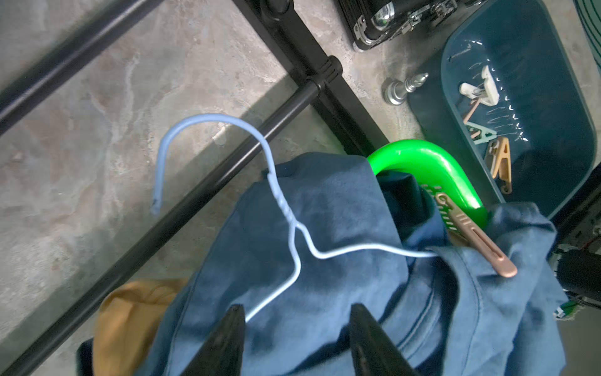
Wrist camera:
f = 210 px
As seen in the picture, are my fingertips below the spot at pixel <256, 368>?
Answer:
No.
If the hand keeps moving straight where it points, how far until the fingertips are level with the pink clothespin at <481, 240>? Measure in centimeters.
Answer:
Approx. 7.7 cm.
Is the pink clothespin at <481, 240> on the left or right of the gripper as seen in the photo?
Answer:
Looks like right.
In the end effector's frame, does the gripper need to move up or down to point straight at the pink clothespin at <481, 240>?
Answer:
You'd move down.
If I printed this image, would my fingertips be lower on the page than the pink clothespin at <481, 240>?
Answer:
Yes.
